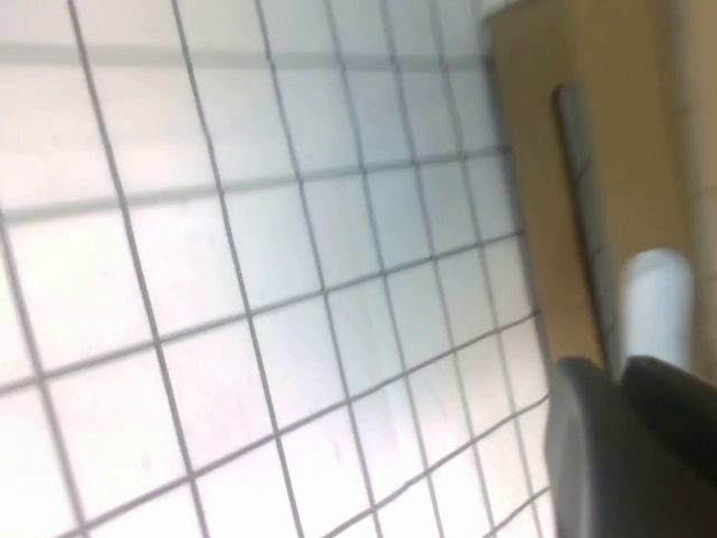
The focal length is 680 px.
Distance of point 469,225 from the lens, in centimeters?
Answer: 36.8 centimeters
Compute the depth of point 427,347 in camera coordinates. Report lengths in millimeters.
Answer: 335 millimeters
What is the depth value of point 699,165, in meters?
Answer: 0.328 meters
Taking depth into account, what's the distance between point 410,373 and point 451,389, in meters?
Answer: 0.031 meters
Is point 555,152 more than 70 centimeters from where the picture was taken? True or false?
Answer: False
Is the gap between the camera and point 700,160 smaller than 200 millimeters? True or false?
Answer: False
